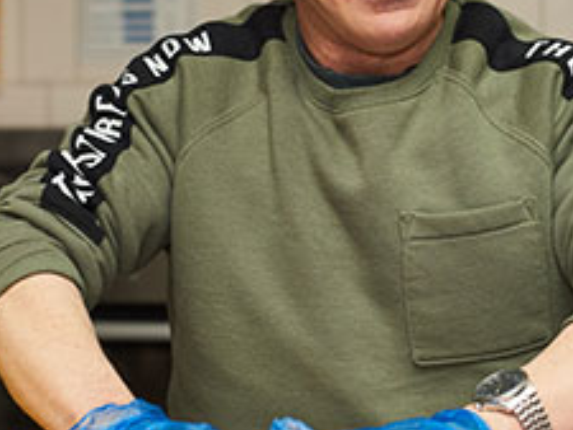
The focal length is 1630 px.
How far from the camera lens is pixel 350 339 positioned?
157 cm

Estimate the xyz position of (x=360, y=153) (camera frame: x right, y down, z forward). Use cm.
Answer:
(7, -6, 160)

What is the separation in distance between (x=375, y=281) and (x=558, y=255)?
179 millimetres

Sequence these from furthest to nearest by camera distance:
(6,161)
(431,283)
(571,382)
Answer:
(6,161)
(431,283)
(571,382)

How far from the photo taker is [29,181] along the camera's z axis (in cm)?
158

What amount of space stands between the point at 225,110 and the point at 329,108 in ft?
0.36

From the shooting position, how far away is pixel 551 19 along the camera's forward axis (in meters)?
3.01

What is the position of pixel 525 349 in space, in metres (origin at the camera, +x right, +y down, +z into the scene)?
(0.23, 0.13, 1.58)

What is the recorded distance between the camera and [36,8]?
3.16 metres

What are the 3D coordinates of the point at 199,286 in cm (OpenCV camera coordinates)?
(-9, 7, 162)

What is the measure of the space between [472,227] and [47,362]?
1.42ft

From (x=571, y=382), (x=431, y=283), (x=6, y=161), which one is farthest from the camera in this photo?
(x=6, y=161)

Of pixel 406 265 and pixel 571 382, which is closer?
pixel 571 382

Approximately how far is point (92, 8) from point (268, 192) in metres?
1.59

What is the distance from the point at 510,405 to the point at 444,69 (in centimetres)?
45

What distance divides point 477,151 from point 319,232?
17 cm

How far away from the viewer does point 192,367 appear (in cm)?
164

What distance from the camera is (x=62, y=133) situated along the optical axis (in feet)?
10.2

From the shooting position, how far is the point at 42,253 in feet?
4.85

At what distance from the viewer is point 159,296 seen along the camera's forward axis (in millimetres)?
2667

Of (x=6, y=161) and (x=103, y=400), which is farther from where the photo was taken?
(x=6, y=161)

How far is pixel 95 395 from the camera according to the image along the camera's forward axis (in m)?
1.36

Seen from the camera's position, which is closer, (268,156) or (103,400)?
(103,400)
